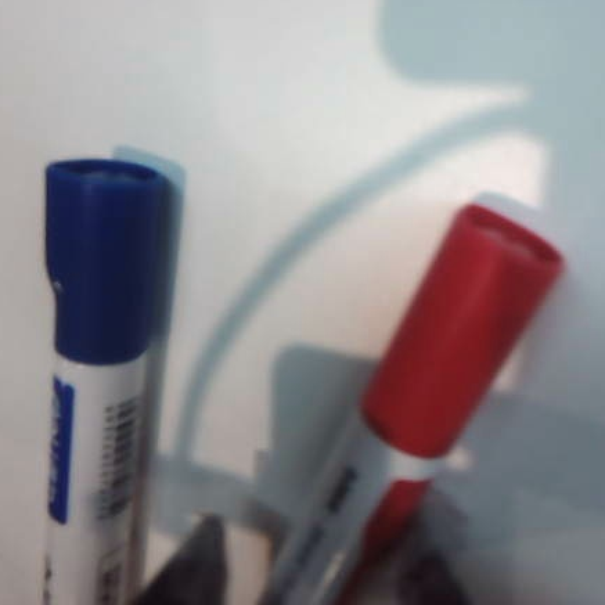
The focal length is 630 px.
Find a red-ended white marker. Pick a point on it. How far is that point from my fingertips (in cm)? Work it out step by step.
Where the fingertips would meet: pixel (317, 515), depth: about 9.6 cm
Red-ended white marker: pixel (493, 272), depth: about 7.3 cm
Ahead = object depth - fingertip depth = 7.3 - 9.6 = -2.3 cm
Right of the fingertips: about 2.3 cm
Down from the fingertips: about -3.7 cm
Straight-line distance = sqrt(ahead^2 + right^2 + down^2) = sqrt((-2.3)^2 + 2.3^2 + (-3.7)^2) = 4.9 cm
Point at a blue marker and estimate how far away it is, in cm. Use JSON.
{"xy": [105, 204], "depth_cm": 9.3}
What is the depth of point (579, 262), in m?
0.083
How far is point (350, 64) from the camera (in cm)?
8.8
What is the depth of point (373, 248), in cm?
9.3
